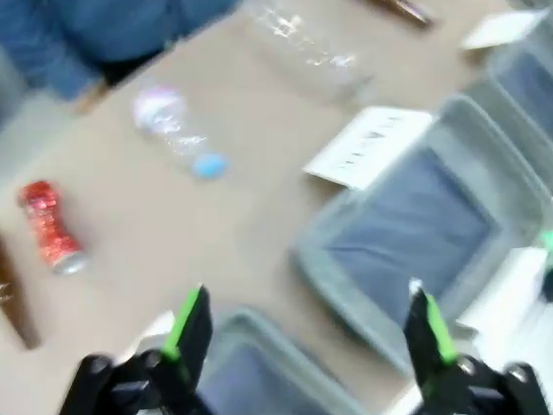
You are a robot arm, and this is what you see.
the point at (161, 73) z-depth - 493 mm.
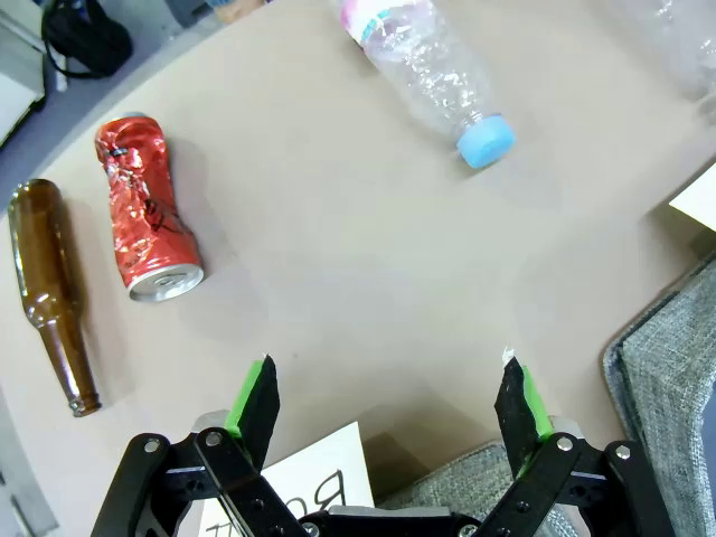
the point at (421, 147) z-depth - 244 mm.
